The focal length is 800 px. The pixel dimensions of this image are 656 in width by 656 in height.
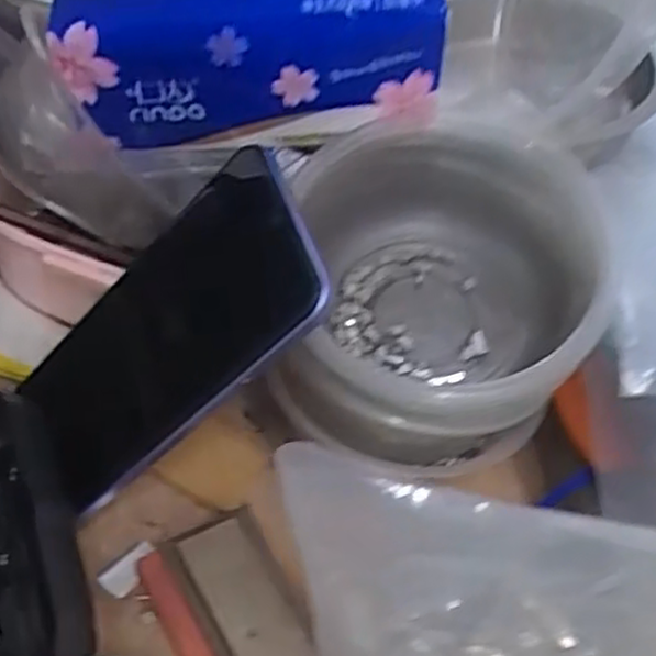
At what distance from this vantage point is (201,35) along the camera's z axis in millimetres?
298

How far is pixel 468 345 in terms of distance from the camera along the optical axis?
1.030 feet

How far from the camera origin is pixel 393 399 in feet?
0.87

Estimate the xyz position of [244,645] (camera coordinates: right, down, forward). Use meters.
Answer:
(-0.030, 0.112, 0.268)

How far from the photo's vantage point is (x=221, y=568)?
28.8 centimetres

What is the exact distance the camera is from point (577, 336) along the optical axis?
10.61 inches

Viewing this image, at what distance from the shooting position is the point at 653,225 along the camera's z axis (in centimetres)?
32.9

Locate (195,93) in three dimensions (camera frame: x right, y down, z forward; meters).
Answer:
(-0.051, -0.085, 0.314)

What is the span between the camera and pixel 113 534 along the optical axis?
1.043ft

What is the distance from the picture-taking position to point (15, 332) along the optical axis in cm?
35.5

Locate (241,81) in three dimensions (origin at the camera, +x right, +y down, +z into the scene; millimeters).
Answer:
(-34, -88, 311)

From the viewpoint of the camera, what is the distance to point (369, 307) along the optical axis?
12.62 inches

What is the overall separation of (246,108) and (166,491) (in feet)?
0.51
